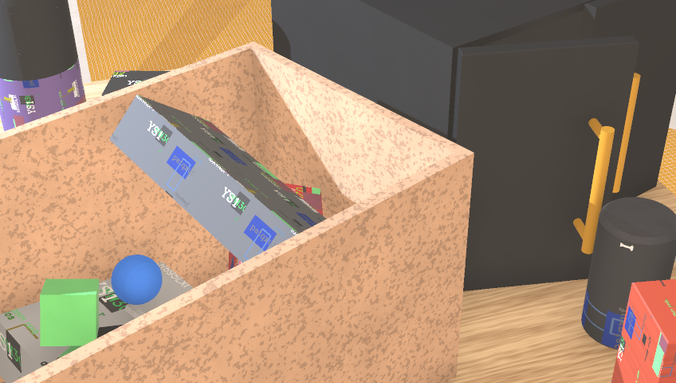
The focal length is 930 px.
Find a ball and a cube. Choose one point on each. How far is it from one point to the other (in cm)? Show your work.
Ball: at (136, 279), depth ≈ 72.6 cm
Cube: at (68, 312), depth ≈ 66.9 cm
Offset in the image plane ≈ 4.0 cm
Depth offset = 72.6 − 66.9 = 5.7 cm
Total distance = √(offset in the image plane² + depth offset²) = √(4.0² + 5.7²) = 7.0 cm
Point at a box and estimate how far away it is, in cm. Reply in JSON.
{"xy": [213, 178], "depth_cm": 66.2}
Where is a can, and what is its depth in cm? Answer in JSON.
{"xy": [624, 260], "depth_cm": 75.9}
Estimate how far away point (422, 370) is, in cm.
74.8
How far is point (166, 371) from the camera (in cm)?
54.5
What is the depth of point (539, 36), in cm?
108.7
